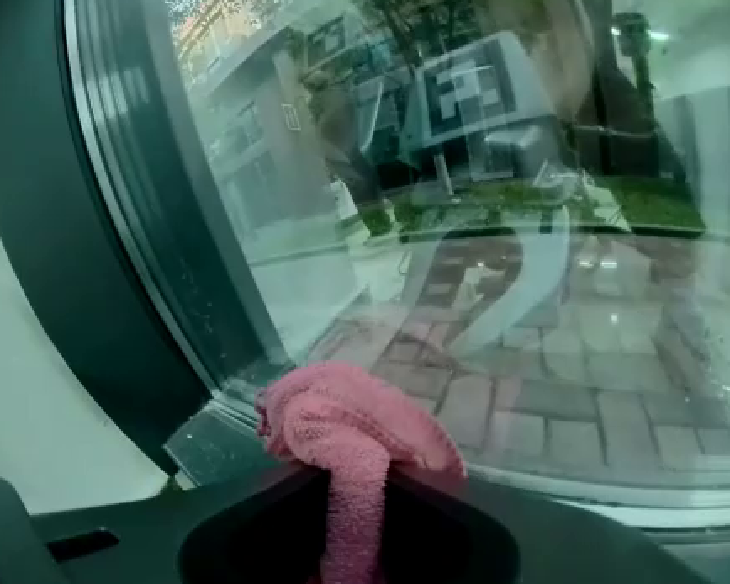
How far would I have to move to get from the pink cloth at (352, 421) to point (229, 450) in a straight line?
The straight-line distance between the pink cloth at (352, 421) and point (229, 450) is 16.1 cm.
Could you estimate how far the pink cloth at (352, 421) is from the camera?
Seen from the camera, the pink cloth at (352, 421) lies at a depth of 8.7 cm.
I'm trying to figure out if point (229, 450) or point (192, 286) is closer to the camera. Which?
Comparing point (229, 450) and point (192, 286), the smaller distance from the camera belongs to point (229, 450).
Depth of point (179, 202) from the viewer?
The camera is separated from point (179, 202) by 22.6 cm.
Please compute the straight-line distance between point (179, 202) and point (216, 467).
Measured in 3D, the distance from point (179, 202) to point (216, 467) is 25.7 cm.
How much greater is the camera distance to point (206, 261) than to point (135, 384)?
The depth gap between point (135, 384) and the farther point (206, 261) is 7.9 cm.
